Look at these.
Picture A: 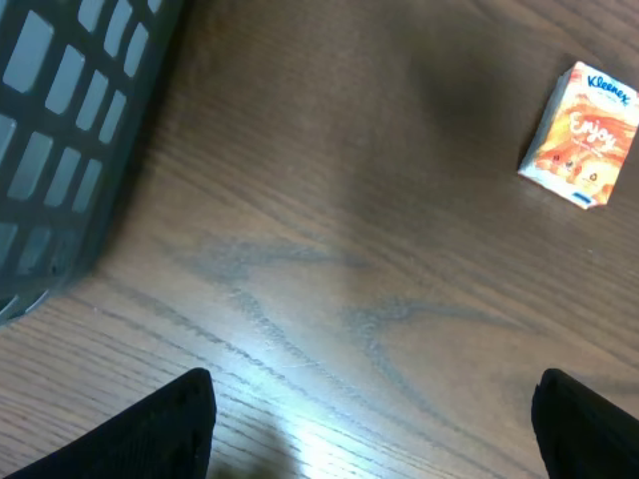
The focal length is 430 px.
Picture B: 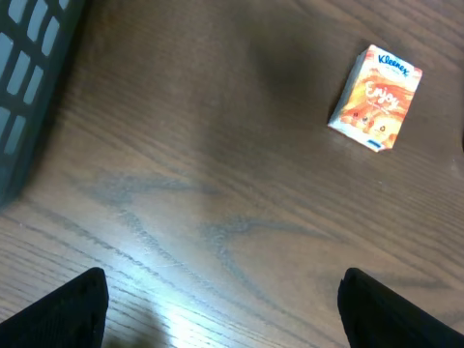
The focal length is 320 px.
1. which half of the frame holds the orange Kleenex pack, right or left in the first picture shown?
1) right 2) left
1
